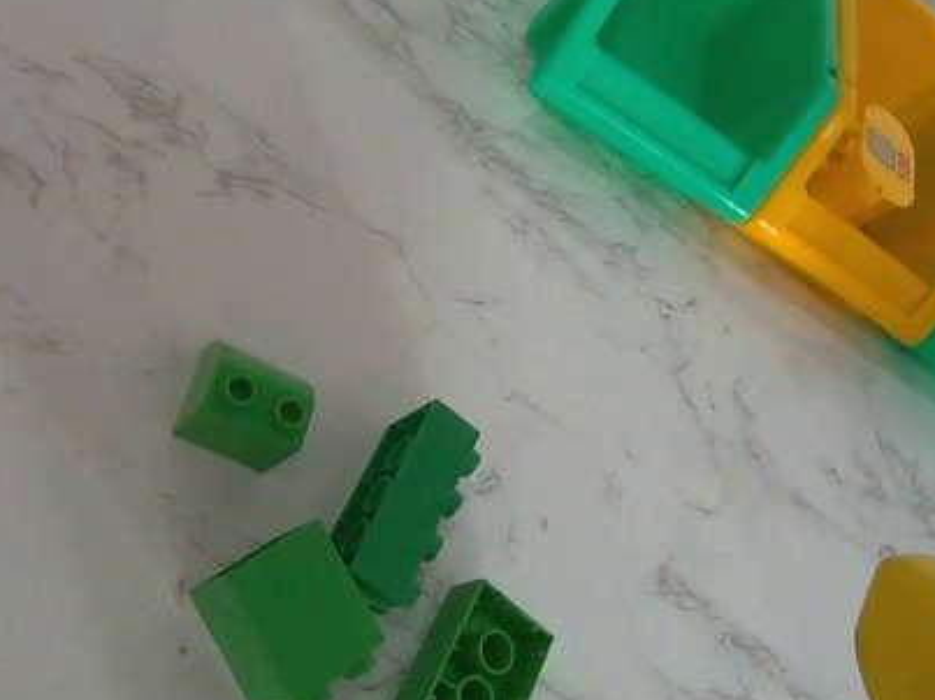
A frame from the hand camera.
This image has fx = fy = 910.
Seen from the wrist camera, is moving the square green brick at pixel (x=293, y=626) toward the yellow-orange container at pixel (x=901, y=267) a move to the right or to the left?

Right

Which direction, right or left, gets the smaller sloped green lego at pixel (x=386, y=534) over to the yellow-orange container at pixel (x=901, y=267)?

Right

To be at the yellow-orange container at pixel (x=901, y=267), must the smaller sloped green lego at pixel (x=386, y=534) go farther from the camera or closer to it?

Farther

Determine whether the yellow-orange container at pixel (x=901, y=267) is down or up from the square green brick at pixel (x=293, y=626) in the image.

Up

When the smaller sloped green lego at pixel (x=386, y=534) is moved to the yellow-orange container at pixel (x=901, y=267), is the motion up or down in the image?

Up

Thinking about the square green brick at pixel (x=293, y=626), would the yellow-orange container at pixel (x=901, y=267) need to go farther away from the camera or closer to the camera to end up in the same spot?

Closer

